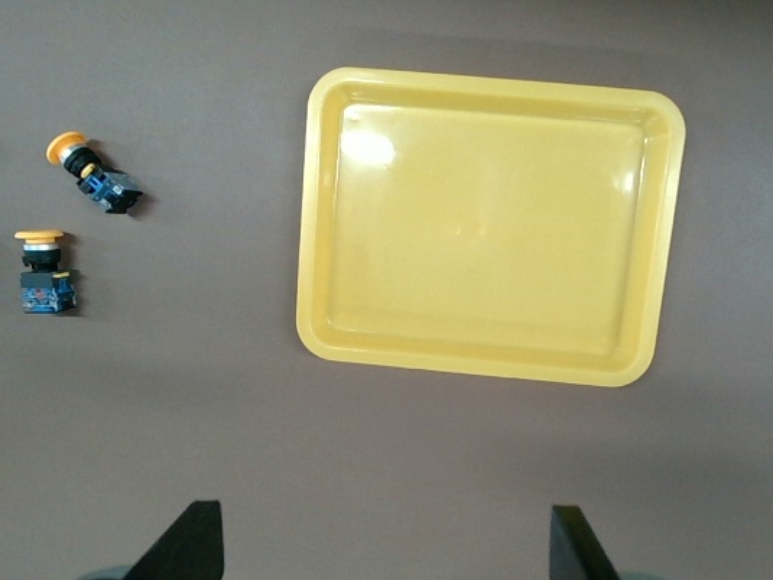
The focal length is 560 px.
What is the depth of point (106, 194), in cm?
51.5
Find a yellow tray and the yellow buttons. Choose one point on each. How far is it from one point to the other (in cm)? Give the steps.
Yellow tray: at (490, 226), depth ≈ 53.2 cm
Yellow buttons: at (45, 266), depth ≈ 53.6 cm
Gap across the image ≈ 43.1 cm
Depth gap = 53.6 - 53.2 = 0.4 cm
Distance = √(gap across the image² + depth gap²) = √(43.1² + 0.4²) = 43.1 cm
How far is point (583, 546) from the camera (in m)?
0.124
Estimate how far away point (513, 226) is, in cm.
53.1
